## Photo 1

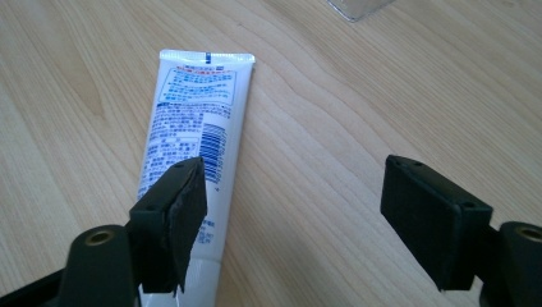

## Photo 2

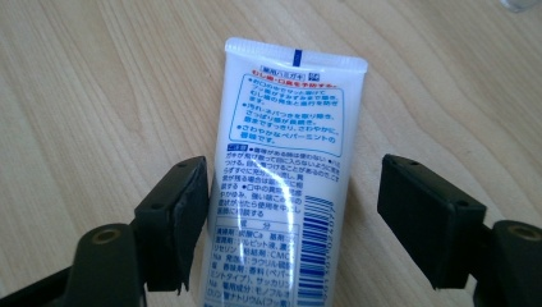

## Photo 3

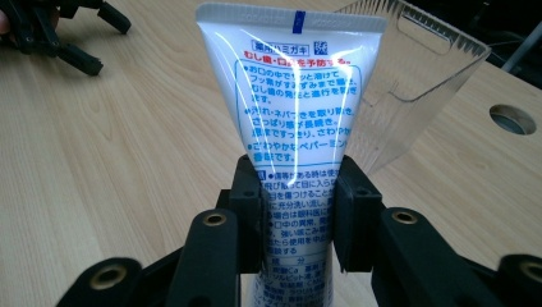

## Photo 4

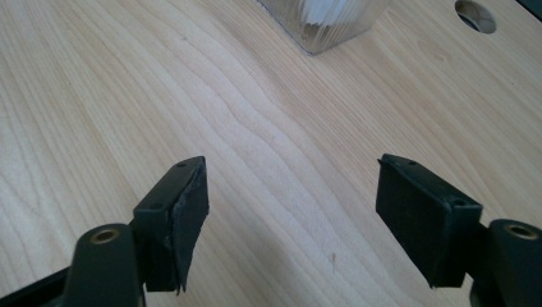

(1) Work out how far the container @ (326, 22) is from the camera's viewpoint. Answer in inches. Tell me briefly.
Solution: The depth at the container @ (326, 22) is 7.1 inches.
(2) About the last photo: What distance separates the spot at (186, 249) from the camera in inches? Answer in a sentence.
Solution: The spot at (186, 249) has a depth from the camera of 3.0 inches.
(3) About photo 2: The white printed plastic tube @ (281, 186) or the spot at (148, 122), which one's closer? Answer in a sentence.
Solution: Of the spot at (148, 122) and the white printed plastic tube @ (281, 186), the one in front from the camera's view is the white printed plastic tube @ (281, 186).
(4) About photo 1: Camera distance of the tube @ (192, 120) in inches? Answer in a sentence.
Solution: Looking through the camera, the tube @ (192, 120) is about 5.6 inches away.
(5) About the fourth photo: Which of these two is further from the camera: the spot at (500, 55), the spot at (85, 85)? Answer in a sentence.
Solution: Between the spot at (85, 85) and the spot at (500, 55), the one that lies farther from the camera is the spot at (500, 55).
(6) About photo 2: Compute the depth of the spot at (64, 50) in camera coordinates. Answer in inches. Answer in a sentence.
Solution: The distance between the lens and the spot at (64, 50) is 5.0 inches.
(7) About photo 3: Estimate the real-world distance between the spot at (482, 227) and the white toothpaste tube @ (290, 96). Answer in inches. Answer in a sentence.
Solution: Taking depth into account, the spot at (482, 227) and the white toothpaste tube @ (290, 96) are 10.1 inches apart.
